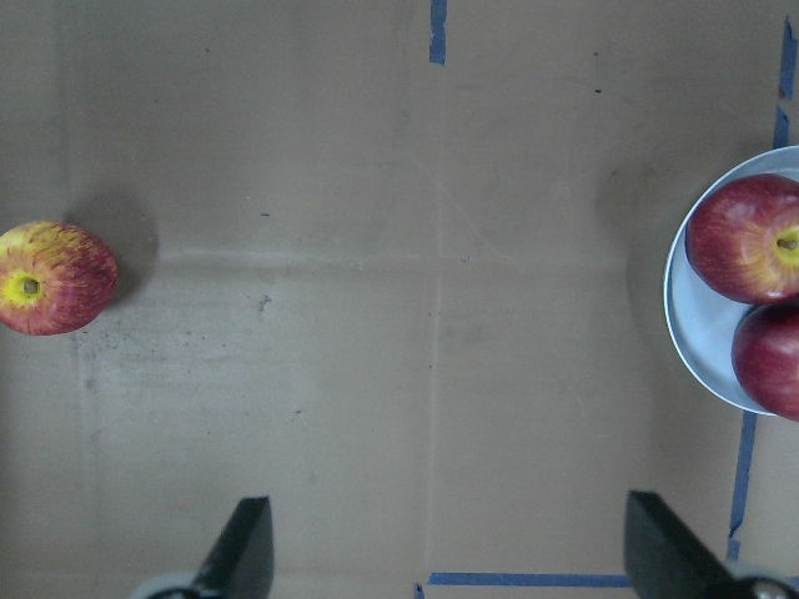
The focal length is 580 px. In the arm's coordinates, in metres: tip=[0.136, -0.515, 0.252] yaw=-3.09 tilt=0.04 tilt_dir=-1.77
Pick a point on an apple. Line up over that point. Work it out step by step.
Apple: pixel (59, 273)
Spot straight below the gripper: (417, 353)
Gap right in the image ≈ -0.210 m
Gap up in the image ≈ 0.064 m
Image right, in the arm's axes = (cos(yaw), sin(yaw)) = (cos(-3.09), sin(-3.09)) = (-0.999, -0.052)
Image up, in the arm's axes = (-sin(yaw), cos(yaw)) = (0.052, -0.999)
Move = gap right * image right + gap up * image up = -0.210 * (-0.999, -0.052) + 0.064 * (0.052, -0.999) = (0.213, -0.053) m
Goal = tip + move = (0.136, -0.515) + (0.213, -0.053) = (0.349, -0.568) m
Length of the move = sqrt(0.213^2 + (-0.053)^2) = 0.219 m
Lined up before moving (within 0.02 m)? 0.219 >= 0.02, so no
